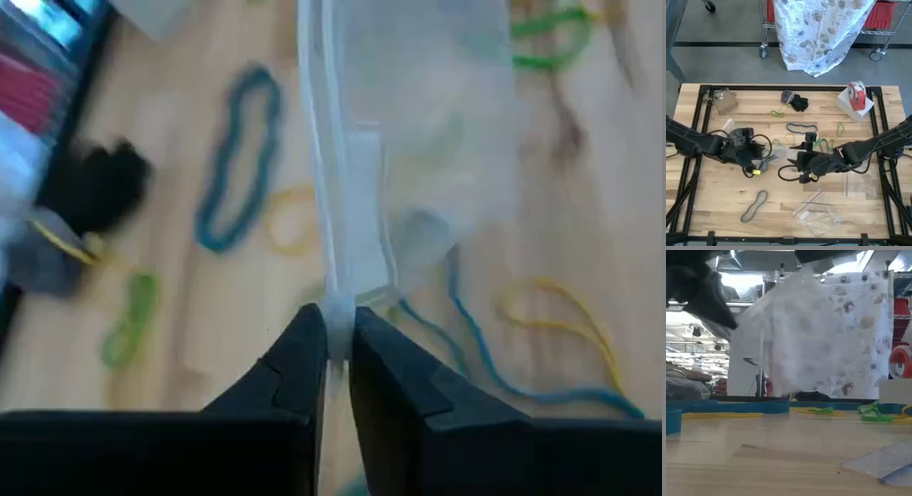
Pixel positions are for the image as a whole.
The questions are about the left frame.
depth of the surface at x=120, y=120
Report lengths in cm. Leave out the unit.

44.0

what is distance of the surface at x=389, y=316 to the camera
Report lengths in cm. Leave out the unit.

24.7

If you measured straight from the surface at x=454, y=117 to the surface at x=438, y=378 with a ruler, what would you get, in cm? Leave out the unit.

23.9

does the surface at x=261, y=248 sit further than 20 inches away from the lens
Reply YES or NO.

NO.

